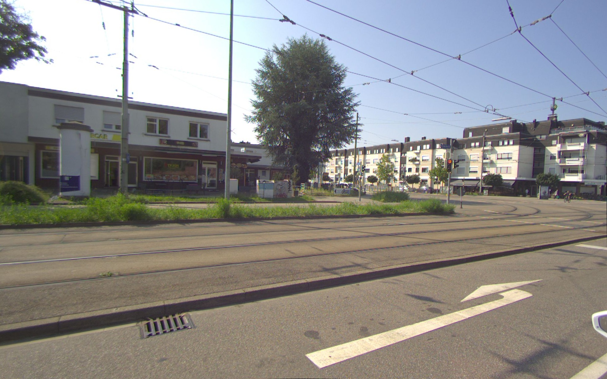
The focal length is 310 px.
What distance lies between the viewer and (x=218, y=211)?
434 inches

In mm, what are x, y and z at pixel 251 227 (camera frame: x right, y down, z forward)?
(-1651, 1044, 9526)

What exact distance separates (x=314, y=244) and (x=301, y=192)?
18.6m

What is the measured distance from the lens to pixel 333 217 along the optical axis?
12.6 m

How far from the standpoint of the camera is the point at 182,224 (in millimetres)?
9533

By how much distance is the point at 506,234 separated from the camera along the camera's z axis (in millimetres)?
9887

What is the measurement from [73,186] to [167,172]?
10.8 m

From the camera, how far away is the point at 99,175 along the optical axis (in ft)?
82.6

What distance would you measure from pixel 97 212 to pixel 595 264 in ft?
41.3

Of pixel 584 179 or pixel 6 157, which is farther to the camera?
pixel 584 179

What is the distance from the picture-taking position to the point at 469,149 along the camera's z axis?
71.1 meters

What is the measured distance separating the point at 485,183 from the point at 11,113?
240 feet

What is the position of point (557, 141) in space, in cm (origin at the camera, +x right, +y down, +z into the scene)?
(5022, -955, 6202)

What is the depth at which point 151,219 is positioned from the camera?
31.8 ft

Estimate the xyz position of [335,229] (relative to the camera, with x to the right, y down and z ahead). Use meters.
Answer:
(0.93, 1.13, 9.68)

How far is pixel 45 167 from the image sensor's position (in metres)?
23.4

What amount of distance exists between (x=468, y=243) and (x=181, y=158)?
30.5m

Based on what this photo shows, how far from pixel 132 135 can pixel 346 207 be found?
1918cm

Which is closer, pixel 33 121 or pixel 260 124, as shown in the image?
pixel 33 121

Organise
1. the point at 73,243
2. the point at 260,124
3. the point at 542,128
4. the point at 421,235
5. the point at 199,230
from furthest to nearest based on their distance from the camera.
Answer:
the point at 542,128 → the point at 260,124 → the point at 421,235 → the point at 199,230 → the point at 73,243

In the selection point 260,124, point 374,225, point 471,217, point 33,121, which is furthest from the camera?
point 260,124

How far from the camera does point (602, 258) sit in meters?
6.86

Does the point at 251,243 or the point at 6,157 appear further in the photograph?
the point at 6,157
